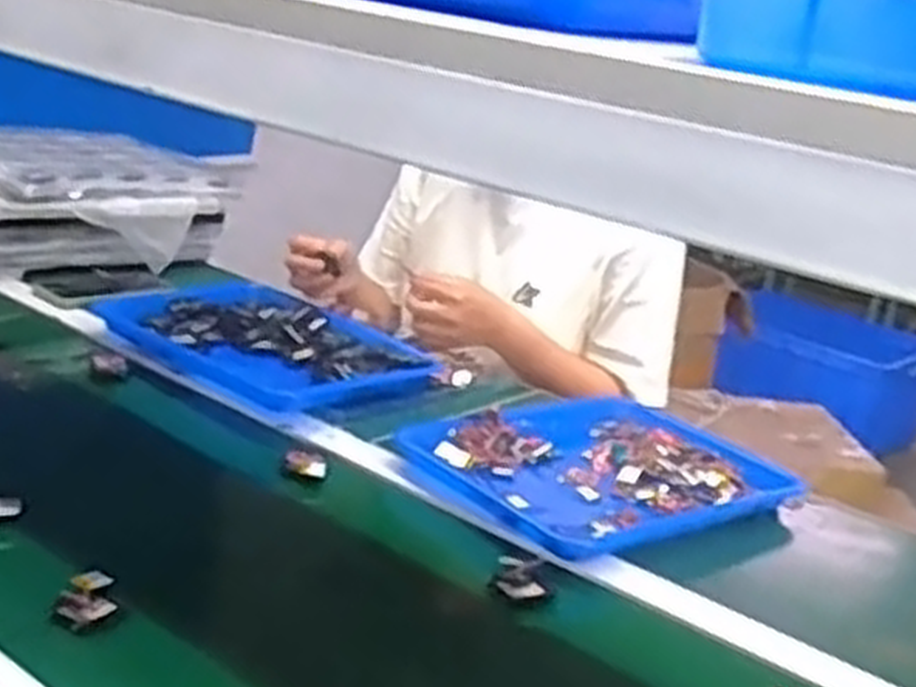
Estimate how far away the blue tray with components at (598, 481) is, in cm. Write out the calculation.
Opposite edges: (429, 478), (799, 478)
True size ≈ 34.6 cm
Size in pixels = 799 - 429 = 370 px
Focal length ≈ 1170 px
Distance from the camera = focal length · true size / size in pixels = 1170 · 34.6 / 370 = 109.4 cm
